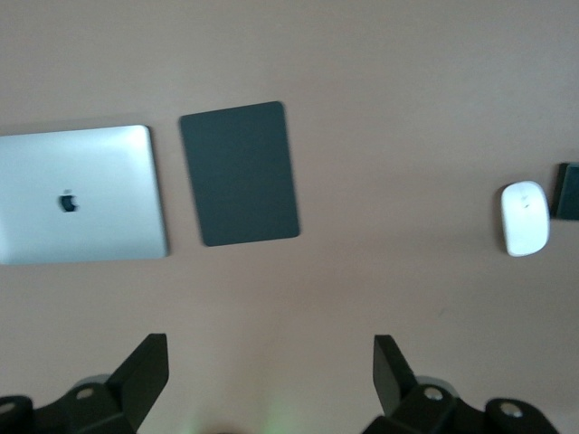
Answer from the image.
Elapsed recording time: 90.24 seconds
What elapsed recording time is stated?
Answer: The stated elapsed recording time is 90.24 seconds.
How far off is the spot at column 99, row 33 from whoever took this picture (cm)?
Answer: around 50.9 cm
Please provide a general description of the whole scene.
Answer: The photo shows a plain, light beige surface on which a silver laptop, a dark rectangular pad and a white mouse are laid out from left to right. Part of a dark object is visible at the right edge, beside the mouse. Two black gripper fingers extend into view from the bottom of the photo.
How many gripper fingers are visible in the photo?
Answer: Two gripper fingers
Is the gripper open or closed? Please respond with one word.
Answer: Open
